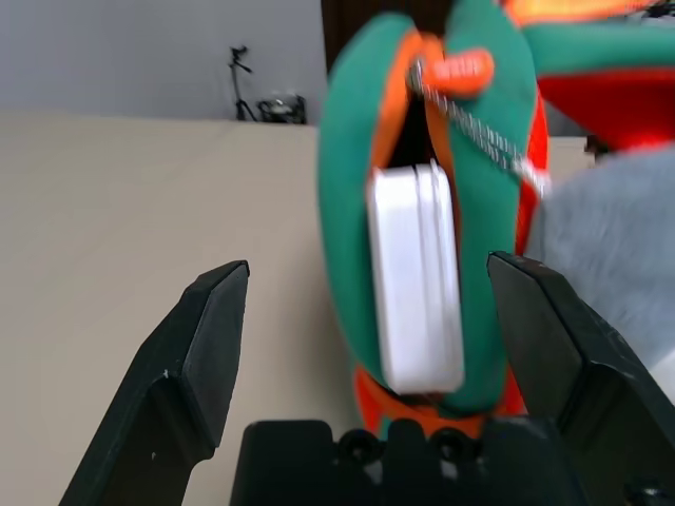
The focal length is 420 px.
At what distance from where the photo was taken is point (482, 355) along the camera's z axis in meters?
0.175

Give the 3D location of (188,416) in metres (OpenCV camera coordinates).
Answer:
(-0.030, 0.032, 0.081)

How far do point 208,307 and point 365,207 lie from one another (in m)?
0.100

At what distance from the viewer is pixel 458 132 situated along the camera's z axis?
0.537 ft

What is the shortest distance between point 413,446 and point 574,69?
16.9cm

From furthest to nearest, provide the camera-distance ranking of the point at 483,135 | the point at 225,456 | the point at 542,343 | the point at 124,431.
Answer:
the point at 225,456 > the point at 483,135 > the point at 542,343 > the point at 124,431

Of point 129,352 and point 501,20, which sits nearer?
point 501,20

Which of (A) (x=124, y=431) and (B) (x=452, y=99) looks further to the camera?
(B) (x=452, y=99)

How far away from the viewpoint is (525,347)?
0.323 ft

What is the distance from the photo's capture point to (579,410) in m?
0.078

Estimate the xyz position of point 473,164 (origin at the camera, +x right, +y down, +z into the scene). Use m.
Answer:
(0.052, -0.035, 0.162)

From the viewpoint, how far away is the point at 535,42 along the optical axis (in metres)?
0.174

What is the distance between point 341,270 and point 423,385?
61 mm

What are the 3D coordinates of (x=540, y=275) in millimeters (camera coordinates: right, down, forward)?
(47, 5, 98)

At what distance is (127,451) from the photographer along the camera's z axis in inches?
2.55

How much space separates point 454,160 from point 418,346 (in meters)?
0.076

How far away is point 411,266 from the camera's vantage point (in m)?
0.166

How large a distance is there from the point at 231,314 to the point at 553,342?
7.5 centimetres

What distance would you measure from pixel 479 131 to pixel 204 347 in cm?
12.8

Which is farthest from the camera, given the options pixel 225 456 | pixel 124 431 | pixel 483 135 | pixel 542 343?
pixel 225 456

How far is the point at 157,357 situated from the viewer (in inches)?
3.11

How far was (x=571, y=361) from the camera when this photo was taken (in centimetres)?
7.8
